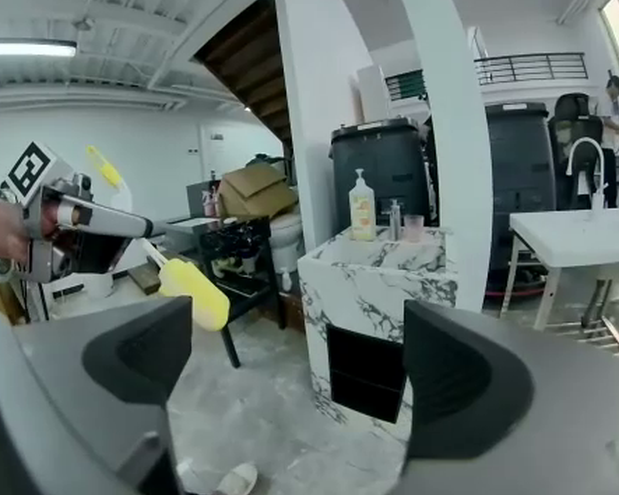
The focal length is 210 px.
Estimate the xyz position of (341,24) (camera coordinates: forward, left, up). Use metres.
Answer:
(1.671, -0.453, 2.647)

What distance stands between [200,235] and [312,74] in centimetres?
139.7

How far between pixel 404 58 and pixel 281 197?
16.834 feet

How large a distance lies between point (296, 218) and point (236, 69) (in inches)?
84.67

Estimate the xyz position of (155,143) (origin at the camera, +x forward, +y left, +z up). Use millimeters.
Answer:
(2669, 2541, 1605)

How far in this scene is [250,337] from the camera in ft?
4.935

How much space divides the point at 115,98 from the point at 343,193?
351.5 centimetres

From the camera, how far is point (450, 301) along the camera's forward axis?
1.526 feet

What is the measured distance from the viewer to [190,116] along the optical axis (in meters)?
3.024

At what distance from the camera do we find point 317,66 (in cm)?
130.5

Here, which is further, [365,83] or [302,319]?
[365,83]

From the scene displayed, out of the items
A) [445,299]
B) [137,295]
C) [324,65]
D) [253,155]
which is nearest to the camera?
[445,299]

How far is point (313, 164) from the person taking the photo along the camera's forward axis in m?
1.365

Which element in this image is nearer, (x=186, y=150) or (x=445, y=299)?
(x=445, y=299)

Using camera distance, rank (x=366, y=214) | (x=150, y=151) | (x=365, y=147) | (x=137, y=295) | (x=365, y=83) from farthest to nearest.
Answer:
(x=150, y=151) → (x=137, y=295) → (x=365, y=83) → (x=365, y=147) → (x=366, y=214)

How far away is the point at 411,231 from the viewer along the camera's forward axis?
812mm

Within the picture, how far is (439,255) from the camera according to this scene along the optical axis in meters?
0.762

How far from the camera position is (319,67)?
1327mm

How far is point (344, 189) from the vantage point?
1.247 m

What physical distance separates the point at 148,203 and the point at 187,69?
2121 millimetres

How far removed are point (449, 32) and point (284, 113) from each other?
2.690 m

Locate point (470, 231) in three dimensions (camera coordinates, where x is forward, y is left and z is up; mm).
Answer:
(760, -656, 38)
